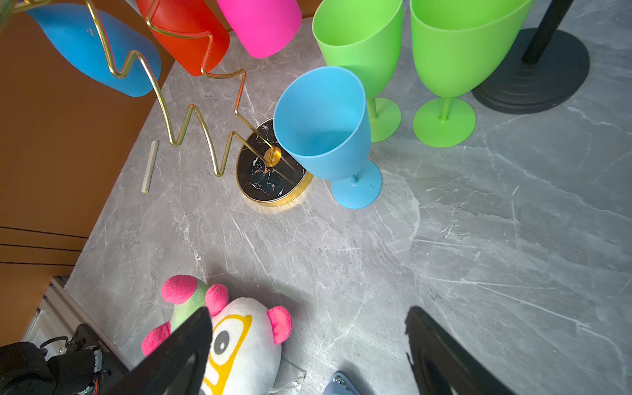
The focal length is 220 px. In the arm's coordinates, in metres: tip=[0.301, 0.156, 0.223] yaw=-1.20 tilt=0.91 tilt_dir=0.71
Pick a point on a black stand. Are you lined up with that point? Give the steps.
Black stand: pixel (540, 73)
Spot straight below the gripper: (373, 295)
Error right in the picture ≈ 0.222 m
Error up in the picture ≈ 0.226 m
Picture right, in the arm's axes = (cos(yaw), sin(yaw)) = (cos(-1.20), sin(-1.20)) = (0.362, -0.932)
Picture up, in the arm's axes = (-sin(yaw), cos(yaw)) = (0.932, 0.362)
Move = error right × picture right + error up × picture up = 0.222 × (0.362, -0.932) + 0.226 × (0.932, 0.362) = (0.291, -0.125) m
Goal = tip + move = (0.301, 0.156) + (0.291, -0.125) = (0.592, 0.031) m
Length of the move = √(0.291² + (-0.125)²) = 0.317 m
Lined up (within 0.02 m)? 0.317 ≥ 0.02, so no
